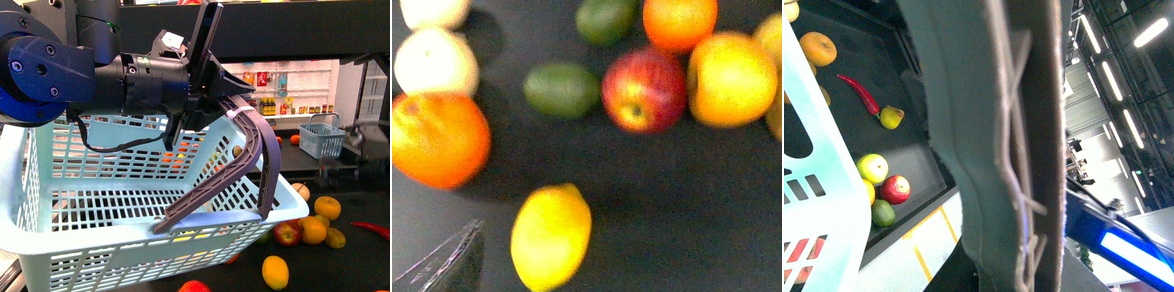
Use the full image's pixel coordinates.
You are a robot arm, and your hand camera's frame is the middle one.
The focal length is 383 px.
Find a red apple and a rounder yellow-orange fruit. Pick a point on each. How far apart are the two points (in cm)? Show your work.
Red apple: pixel (645, 88), depth ≈ 34.6 cm
Rounder yellow-orange fruit: pixel (731, 78), depth ≈ 33.7 cm
Difference in the image plane ≈ 7.6 cm
Depth difference = 34.6 - 33.7 = 0.9 cm
Straight-line distance = sqrt(difference in the image plane^2 + depth difference^2) = sqrt(7.6^2 + 0.9^2) = 7.7 cm
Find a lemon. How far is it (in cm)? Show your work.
Location: (551, 236)
Edges: (514, 222), (585, 254)
Span in the image = sqrt((585 - 514)^2 + (254 - 222)^2) = 78 px
Actual span ≈ 6.7 cm
Depth = focal length * actual span / span in the image = 383 * 6.7 / 78 = 32.9 cm
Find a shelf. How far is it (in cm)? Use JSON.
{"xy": [703, 233], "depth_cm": 34.5}
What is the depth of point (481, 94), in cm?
44.8
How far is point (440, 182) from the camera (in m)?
0.364
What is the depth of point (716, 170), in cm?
37.1
